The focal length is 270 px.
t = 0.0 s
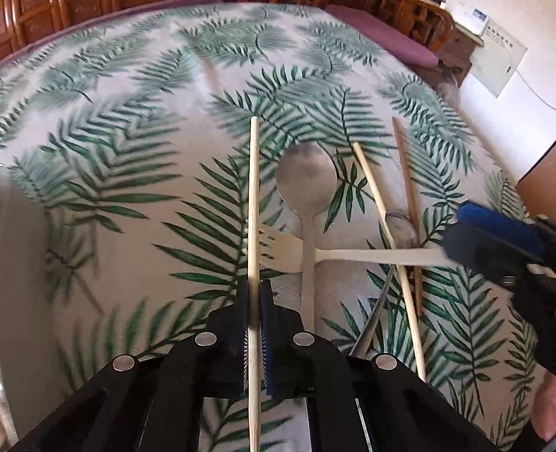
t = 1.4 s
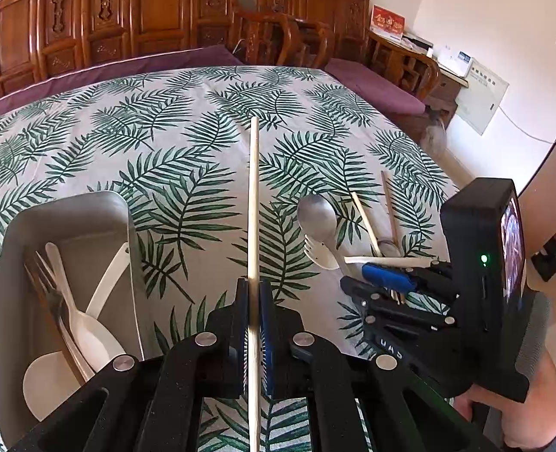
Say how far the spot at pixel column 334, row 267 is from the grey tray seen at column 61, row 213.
10.1 inches
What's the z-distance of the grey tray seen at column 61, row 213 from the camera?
6.8 inches
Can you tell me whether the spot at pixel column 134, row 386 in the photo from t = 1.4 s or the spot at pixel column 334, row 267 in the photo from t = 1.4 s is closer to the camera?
the spot at pixel column 134, row 386 in the photo from t = 1.4 s
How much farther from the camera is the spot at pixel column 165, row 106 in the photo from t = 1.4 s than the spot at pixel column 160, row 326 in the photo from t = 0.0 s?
10.1 inches
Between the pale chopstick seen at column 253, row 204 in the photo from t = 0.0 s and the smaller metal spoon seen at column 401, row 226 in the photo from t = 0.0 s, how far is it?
4.5 inches
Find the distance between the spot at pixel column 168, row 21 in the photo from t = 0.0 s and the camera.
12.5 inches
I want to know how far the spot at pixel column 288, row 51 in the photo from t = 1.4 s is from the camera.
25.6 inches
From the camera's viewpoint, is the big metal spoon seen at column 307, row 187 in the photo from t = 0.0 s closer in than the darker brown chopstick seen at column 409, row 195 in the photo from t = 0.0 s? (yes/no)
yes
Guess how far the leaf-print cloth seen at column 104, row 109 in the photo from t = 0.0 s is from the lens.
7.6 inches
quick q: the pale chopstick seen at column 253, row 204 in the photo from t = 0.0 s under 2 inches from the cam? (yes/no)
no
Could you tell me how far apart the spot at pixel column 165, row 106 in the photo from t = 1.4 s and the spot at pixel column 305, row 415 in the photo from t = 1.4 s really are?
17.9 inches
